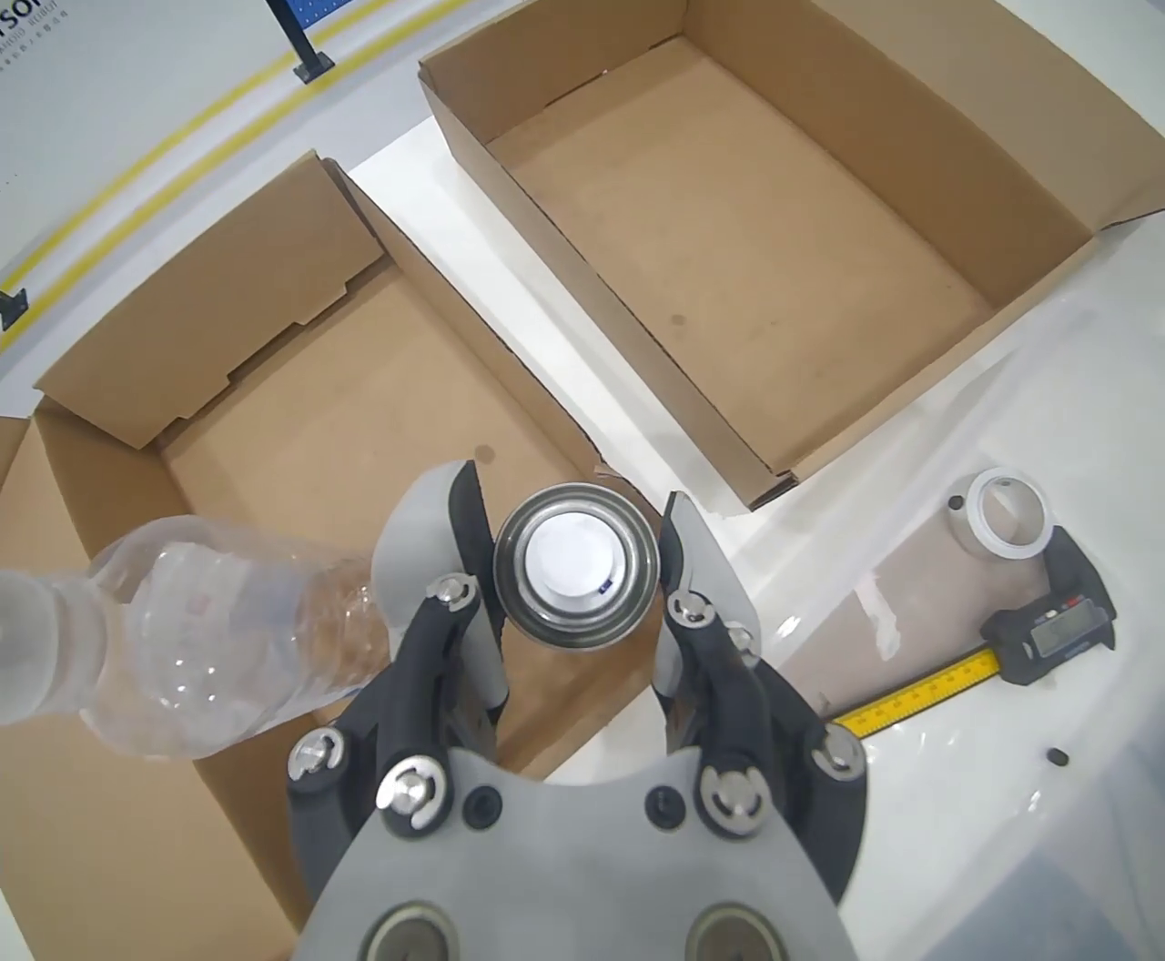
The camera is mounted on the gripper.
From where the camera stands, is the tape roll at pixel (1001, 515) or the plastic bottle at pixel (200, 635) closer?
the plastic bottle
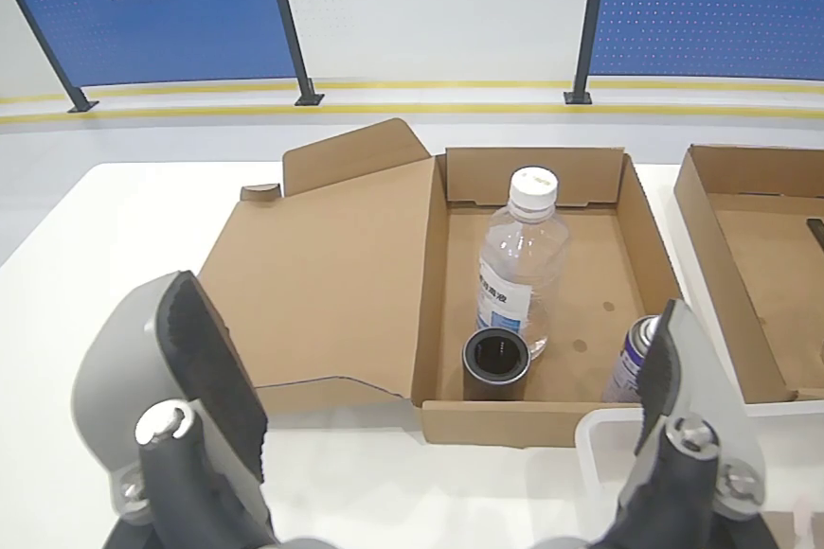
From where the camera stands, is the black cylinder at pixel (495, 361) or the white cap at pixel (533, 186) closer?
the white cap
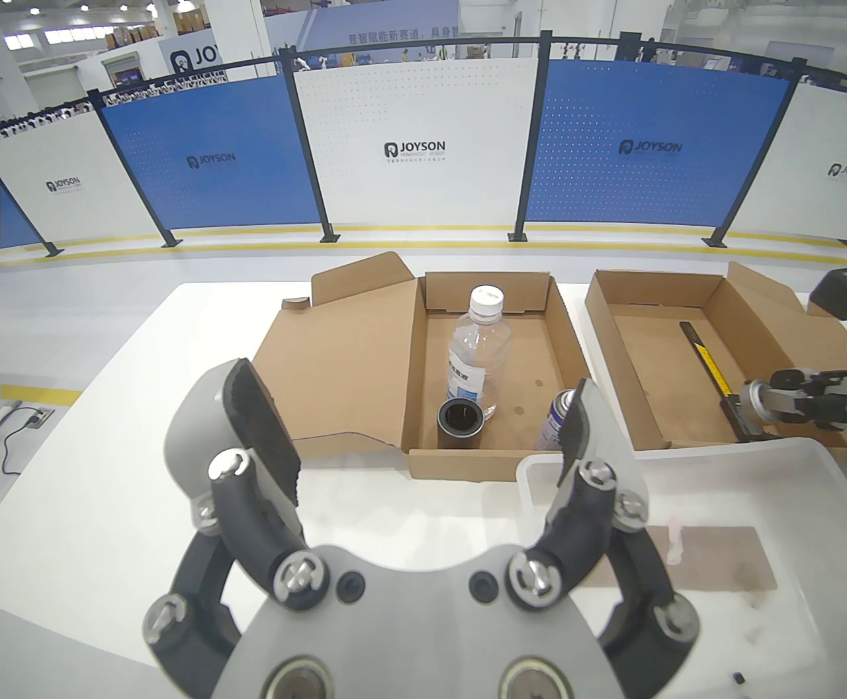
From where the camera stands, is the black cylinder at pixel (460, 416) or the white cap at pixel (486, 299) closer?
the white cap
